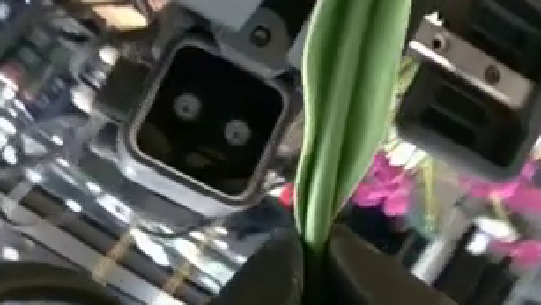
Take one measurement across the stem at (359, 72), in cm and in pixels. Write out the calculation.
Actual span ~ 1.7 cm
Endpoints: (304, 63), (396, 78)
Span in the image = sqrt((396 - 304)**2 + (78 - 63)**2) = 93 px
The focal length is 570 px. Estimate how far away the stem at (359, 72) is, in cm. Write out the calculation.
Depth = focal length * actual span / span in the image = 570 * 1.7 / 93 = 10.4 cm
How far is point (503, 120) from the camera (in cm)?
18.7
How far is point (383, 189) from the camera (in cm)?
38.5
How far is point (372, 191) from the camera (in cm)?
38.7
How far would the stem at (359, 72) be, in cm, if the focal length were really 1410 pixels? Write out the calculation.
Depth = focal length * actual span / span in the image = 1410 * 1.7 / 93 = 25.8 cm
